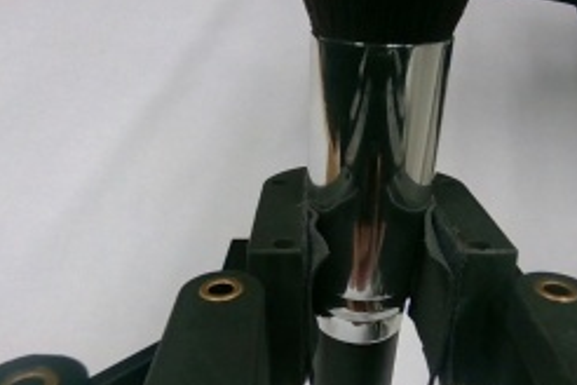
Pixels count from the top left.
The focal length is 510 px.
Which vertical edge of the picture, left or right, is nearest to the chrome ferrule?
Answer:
right
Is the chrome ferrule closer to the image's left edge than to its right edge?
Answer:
no
